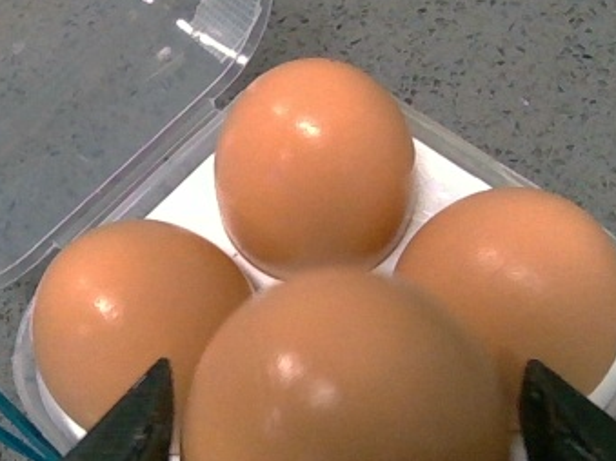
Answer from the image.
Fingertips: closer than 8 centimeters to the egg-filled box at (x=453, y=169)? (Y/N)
Y

